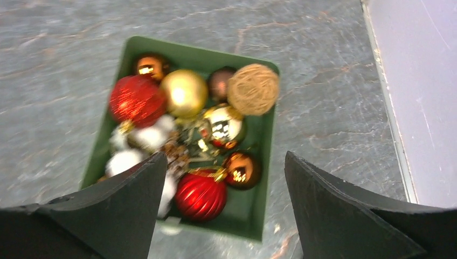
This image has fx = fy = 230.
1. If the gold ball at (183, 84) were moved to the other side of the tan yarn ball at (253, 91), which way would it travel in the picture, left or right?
right
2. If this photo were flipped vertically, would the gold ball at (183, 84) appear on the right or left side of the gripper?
left
